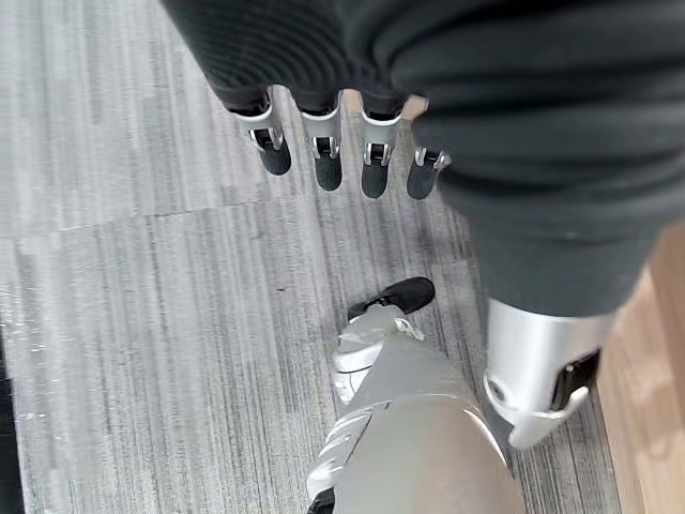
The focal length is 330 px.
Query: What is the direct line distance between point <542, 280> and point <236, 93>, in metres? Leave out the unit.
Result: 0.10
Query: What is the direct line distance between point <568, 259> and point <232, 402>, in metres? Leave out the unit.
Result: 0.70
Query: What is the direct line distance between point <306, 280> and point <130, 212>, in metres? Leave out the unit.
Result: 0.39
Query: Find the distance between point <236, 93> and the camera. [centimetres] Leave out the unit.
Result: 10
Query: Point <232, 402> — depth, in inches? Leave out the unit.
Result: 26
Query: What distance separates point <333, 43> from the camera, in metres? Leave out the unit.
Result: 0.07
